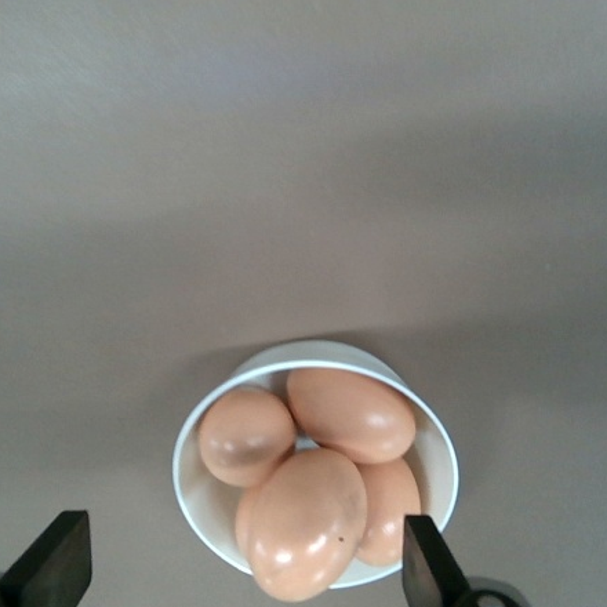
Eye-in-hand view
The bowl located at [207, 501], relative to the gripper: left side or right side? left
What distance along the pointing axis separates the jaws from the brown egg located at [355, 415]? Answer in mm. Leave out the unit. 57
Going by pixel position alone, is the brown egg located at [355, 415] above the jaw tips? yes
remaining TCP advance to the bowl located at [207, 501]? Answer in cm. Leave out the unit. 8.1
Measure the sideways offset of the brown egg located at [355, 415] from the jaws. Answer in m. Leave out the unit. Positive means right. 0.040
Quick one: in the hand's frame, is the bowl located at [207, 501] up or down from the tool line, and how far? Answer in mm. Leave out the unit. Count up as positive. -28
